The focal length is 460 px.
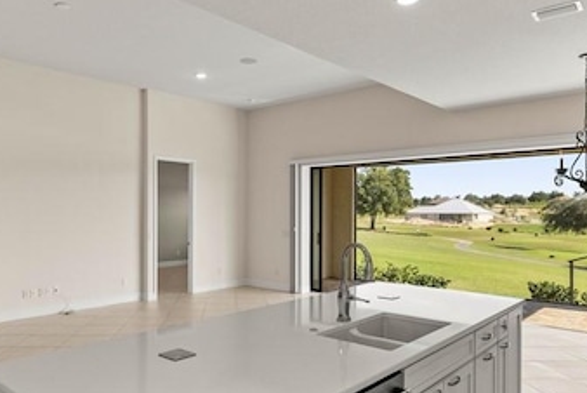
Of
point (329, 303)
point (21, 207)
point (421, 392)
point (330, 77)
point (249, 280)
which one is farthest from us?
point (249, 280)

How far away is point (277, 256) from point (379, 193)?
230cm

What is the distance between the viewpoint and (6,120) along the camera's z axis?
16.4 feet

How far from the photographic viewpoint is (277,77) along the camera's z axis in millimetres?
5941

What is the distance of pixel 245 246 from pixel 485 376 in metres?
5.84

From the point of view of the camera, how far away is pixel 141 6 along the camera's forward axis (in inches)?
147

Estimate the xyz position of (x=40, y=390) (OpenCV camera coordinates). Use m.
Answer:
(-0.74, 0.56, 1.24)

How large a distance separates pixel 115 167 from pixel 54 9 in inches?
107

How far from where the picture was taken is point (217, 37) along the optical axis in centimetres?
448

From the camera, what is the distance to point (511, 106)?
571 cm

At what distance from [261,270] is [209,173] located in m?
1.85

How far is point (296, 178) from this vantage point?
738 cm

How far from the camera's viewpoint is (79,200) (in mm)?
5690

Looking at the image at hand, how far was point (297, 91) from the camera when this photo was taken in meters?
6.74

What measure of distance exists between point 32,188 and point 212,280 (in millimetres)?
3169

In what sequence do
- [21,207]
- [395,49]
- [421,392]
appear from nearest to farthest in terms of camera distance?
[421,392], [395,49], [21,207]

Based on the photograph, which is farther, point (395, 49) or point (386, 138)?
point (386, 138)

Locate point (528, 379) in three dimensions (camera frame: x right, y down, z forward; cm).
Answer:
(184, 148, 391)

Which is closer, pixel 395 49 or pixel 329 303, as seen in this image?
pixel 329 303

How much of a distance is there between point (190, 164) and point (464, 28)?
4.70 m

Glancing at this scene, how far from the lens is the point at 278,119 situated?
762 cm

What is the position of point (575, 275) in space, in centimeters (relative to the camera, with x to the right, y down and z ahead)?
(385, 112, 694)
